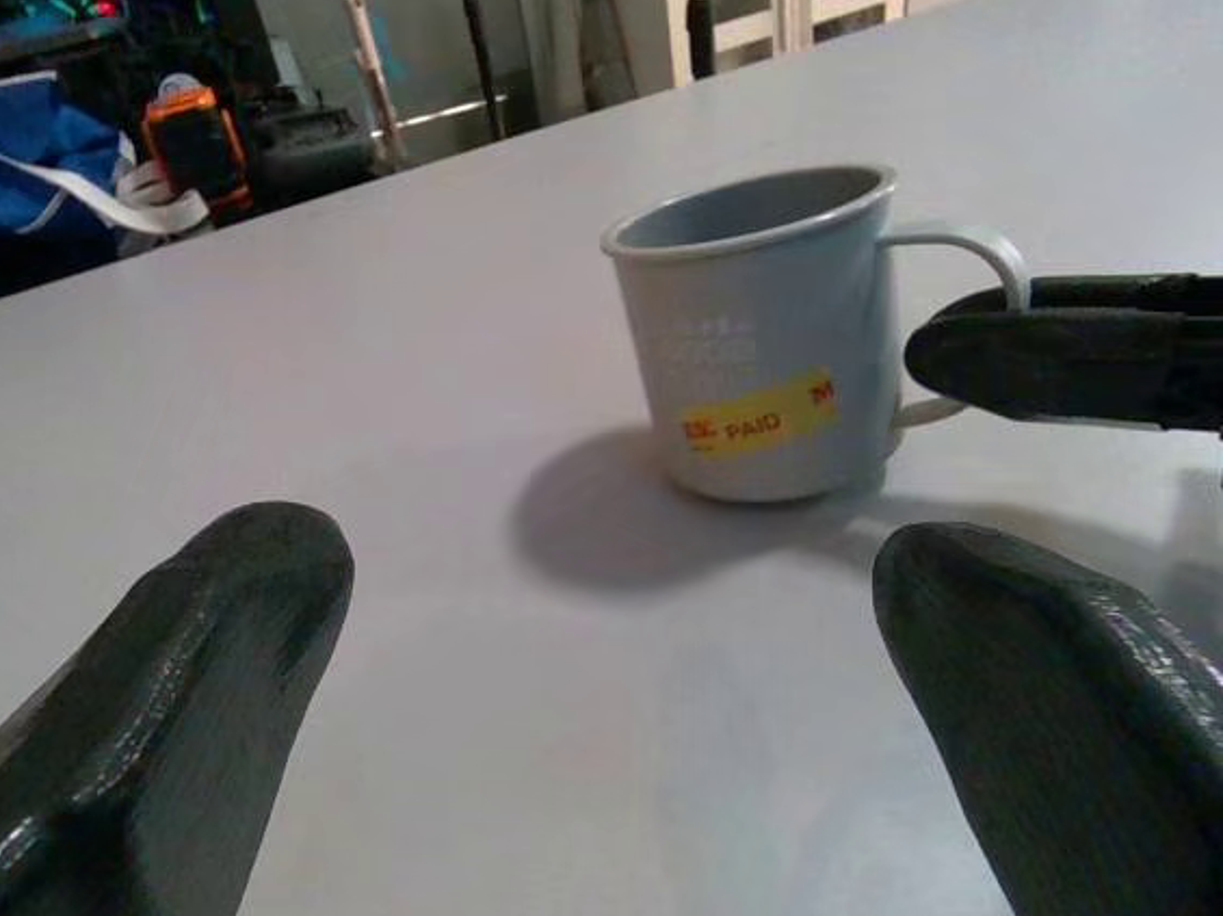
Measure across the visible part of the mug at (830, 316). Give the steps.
True size ≈ 9.3 cm
Opposite edges: (791, 172), (873, 473)
Apparent size = √((873 - 791)² + (473 - 172)²) = 312 px
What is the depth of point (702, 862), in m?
0.17
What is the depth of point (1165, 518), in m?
0.23
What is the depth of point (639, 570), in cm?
25.0
